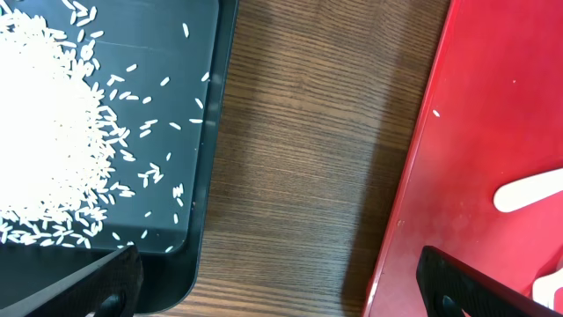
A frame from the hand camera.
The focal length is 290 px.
From the camera's viewpoint, the farther of the spot at pixel x=351, y=276 and the spot at pixel x=162, y=28 is the spot at pixel x=351, y=276.
The scene depth at the spot at pixel x=374, y=129 is 7.5 inches.
By my estimate, the spot at pixel x=546, y=254 is 9.7 inches from the camera.
As the crow flies, the spot at pixel x=546, y=254 to the spot at pixel x=374, y=129 is 8.1 inches.
Measured from the camera, the spot at pixel x=84, y=43 is 5.8 inches away.
Straight-line distance, the spot at pixel x=351, y=276 to the spot at pixel x=50, y=155: 8.4 inches.
